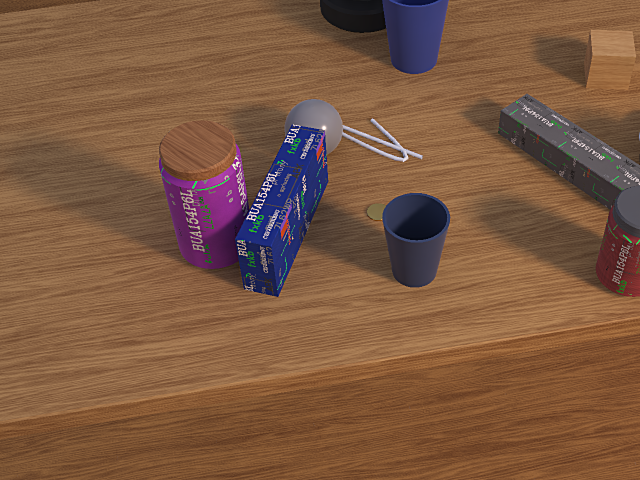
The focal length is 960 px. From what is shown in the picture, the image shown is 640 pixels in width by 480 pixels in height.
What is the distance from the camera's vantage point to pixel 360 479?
1612mm

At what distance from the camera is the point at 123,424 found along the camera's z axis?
1.707m

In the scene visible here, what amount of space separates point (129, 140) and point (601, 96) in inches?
22.77

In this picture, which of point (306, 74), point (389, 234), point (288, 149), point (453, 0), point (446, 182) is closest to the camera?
point (389, 234)

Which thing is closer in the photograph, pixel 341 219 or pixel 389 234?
pixel 389 234

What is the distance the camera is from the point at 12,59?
4.216ft

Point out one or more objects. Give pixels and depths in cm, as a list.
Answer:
- box (568, 150): 106.0 cm
- cup (415, 224): 99.1 cm

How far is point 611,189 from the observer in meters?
1.029

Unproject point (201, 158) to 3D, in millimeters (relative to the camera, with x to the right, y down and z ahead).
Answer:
(-114, -78, 923)

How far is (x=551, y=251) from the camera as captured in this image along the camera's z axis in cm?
101.4

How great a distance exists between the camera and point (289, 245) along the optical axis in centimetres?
99.5

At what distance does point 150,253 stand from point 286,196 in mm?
174

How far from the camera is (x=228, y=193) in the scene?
946 mm

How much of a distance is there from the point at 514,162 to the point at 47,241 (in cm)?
53.5

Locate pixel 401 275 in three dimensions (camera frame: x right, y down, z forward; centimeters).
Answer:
(8.3, 3.6, 98.1)

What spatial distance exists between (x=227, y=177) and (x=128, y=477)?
0.878 metres

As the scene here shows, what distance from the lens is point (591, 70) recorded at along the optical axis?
116.4 cm

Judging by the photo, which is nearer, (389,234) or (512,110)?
(389,234)
